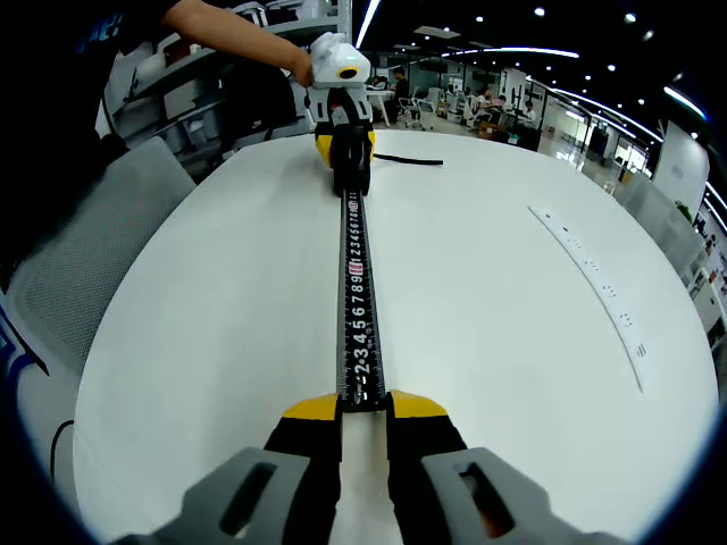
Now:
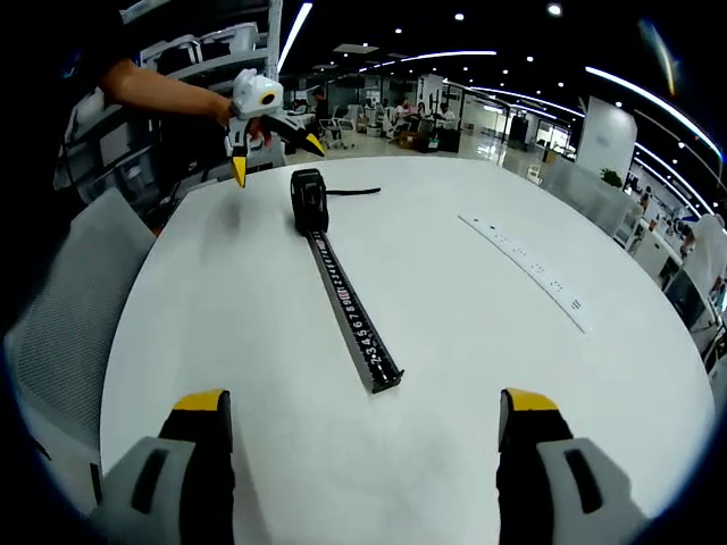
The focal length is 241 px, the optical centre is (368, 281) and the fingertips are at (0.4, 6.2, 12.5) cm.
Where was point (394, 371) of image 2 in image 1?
[379, 392]
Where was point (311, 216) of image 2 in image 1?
[349, 173]
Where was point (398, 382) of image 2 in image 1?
[382, 406]
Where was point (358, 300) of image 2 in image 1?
[371, 279]
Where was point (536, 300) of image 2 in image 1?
[600, 329]
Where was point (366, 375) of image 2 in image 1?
[340, 385]
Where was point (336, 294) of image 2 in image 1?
[346, 266]
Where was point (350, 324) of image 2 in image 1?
[348, 309]
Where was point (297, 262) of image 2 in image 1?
[325, 226]
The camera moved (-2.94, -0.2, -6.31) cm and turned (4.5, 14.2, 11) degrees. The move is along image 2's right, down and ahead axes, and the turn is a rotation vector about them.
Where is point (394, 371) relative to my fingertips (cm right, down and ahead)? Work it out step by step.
Match in image 1: (379, 392)
Lens distortion: small
Corrected for the turn = (379, 392) rotated by (-4.5, -14.2, -11) degrees = (342, 418)
Parallax in x = 342 - 394 = -52 px
Pixels from centre = 342 - 368 = -26 px
Depth = (focal length * move right - pixels from centre * move ahead) / parallax = (241 * (-2.94) - (-26) * (-6.31)) / (-52) = (-708.54 - 164.06) / (-52) = -872.6 / (-52) = 16.8 cm
Right of the camera: about 1.9 cm
Down from the camera: about 6.6 cm
Offset = (right, down, depth) - fingertips = (1.9, 6.6, 16.8) - (0.4, 6.2, 12.5) = (1.5, 0.4, 4.3) cm
Would closing now pinch that exact spot? no
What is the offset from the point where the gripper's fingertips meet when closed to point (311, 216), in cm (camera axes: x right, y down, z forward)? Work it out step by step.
Match in image 1: (349, 173)
Lens distortion: small
Corrected for the turn = (349, 173) rotated by (-4.5, -14.2, -11) degrees = (269, 201)
Parallax in x = 269 - 311 = -42 px
Pixels from centre = 269 - 368 = -99 px
Depth = (focal length * move right - pixels from centre * move ahead) / parallax = (241 * (-2.94) - (-99) * (-6.31)) / (-42) = (-708.54 - 624.69) / (-42) = -1333.23 / (-42) = 31.7 cm
Right of the camera: about -7.8 cm
Down from the camera: about -9.0 cm
Offset = (right, down, depth) - fingertips = (-7.8, -9.0, 31.7) - (0.4, 6.2, 12.5) = (-8.2, -15.2, 19.2) cm
Would closing now pinch that exact spot? no
